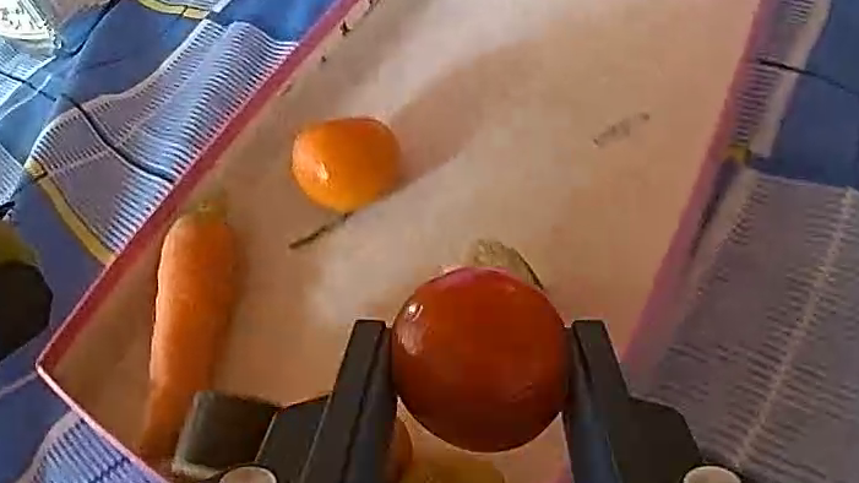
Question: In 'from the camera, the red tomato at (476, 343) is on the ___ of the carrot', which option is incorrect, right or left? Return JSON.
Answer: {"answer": "left"}

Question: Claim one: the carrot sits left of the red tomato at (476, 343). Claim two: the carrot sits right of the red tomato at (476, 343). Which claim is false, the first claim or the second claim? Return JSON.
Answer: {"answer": "the second claim"}

